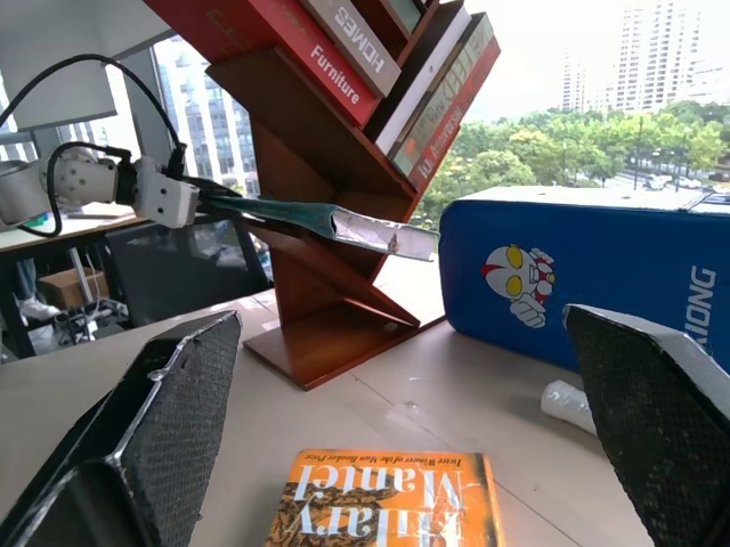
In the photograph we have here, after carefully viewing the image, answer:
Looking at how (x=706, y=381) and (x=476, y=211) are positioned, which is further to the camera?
(x=476, y=211)

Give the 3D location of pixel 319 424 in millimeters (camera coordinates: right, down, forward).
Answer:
(-38, 147, 439)

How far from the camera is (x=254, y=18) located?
14.46 inches

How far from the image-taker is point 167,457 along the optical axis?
0.218 ft

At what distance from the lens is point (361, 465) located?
1.111ft

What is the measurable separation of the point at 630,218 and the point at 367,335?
314 mm

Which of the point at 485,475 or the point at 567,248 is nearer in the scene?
the point at 485,475

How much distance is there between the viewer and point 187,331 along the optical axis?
8.2 centimetres

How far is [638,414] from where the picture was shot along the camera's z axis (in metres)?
0.075

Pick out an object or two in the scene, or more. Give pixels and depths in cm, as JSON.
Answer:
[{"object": "book", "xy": [309, 218], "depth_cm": 37.9}]

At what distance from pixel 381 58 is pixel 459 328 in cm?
31.7

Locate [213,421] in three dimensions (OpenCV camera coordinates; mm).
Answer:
(-27, 28, 85)

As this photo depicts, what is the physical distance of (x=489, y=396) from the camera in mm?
444

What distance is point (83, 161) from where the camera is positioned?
433 millimetres

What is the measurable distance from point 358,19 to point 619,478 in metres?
0.438

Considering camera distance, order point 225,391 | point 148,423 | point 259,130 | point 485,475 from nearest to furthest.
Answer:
point 148,423, point 225,391, point 485,475, point 259,130

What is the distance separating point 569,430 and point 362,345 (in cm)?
24.2

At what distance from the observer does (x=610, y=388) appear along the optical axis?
8.4cm
